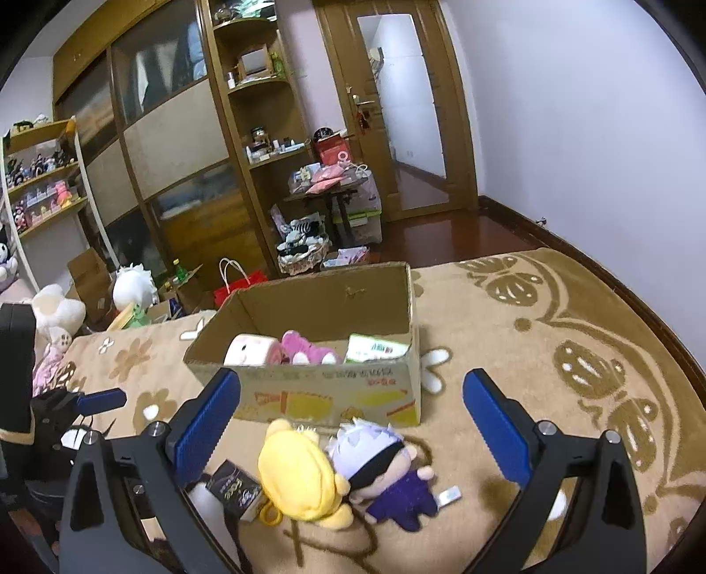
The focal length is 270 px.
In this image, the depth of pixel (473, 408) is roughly 0.094 metres.
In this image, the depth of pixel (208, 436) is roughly 0.074 metres.
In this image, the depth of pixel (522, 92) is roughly 0.963 metres.
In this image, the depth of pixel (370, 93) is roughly 1.494 metres.
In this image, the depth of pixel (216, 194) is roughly 1.315 metres.
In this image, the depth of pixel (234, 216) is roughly 1.369 metres.
